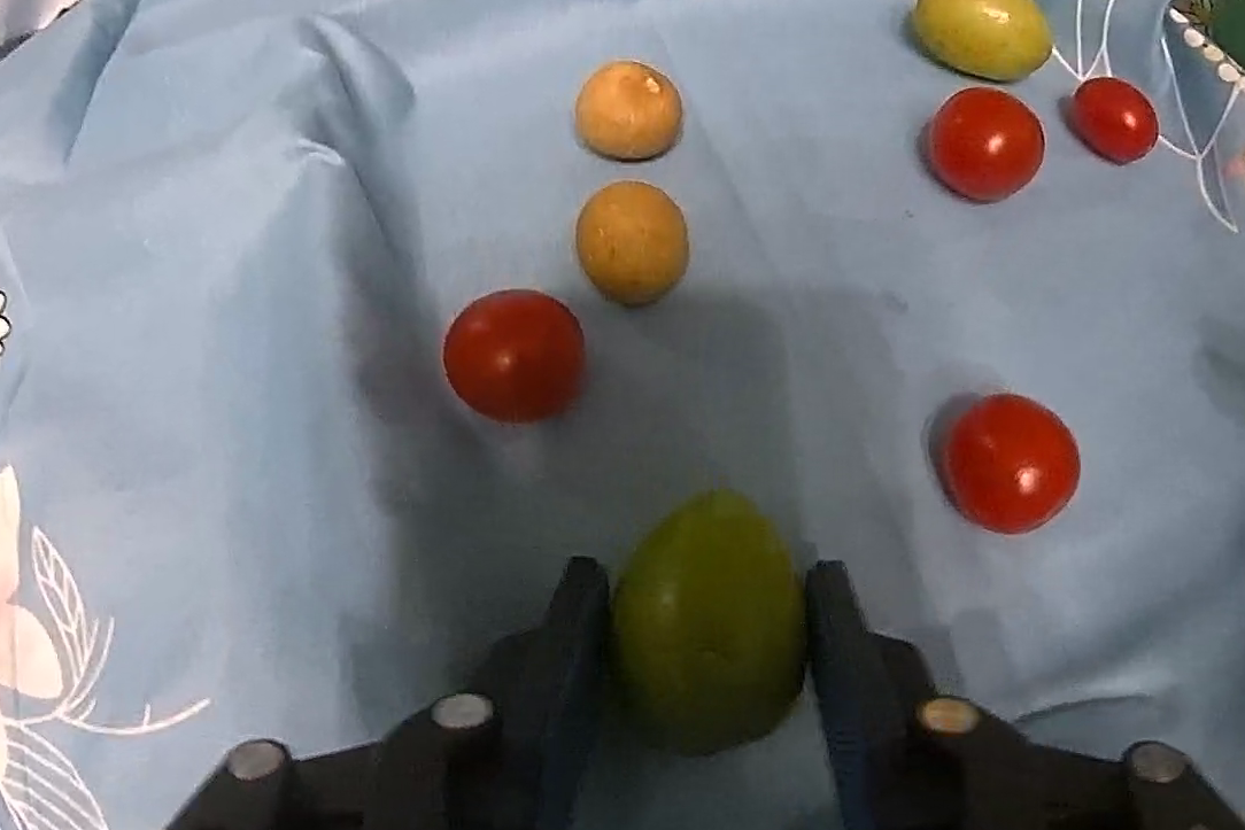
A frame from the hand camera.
The red tomato at [512, 344] has a width of 2.8 centimeters.
The green fruit at [710, 594] lies at a distance from the red tomato at [512, 344] of about 6.1 centimeters.
The width of the green fruit at [710, 594] is 3.1 centimeters.
The distance from the camera to the green fruit at [710, 594] is 10.2 centimeters.
Along the camera's viewing axis, the blue flowered cloth at [161, 489] is 12.8 centimeters out.
